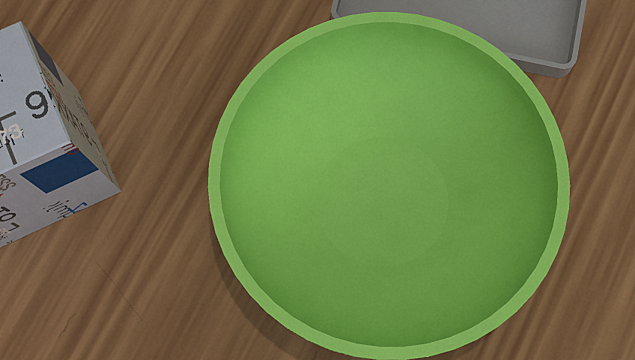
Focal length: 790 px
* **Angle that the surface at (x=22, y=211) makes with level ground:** 90°
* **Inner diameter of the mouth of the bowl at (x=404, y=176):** 134 mm
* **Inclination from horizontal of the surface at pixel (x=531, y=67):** 90°
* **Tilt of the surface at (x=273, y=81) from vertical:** 15°
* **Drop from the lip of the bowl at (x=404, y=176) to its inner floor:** 41 mm
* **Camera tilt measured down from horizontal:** 74°
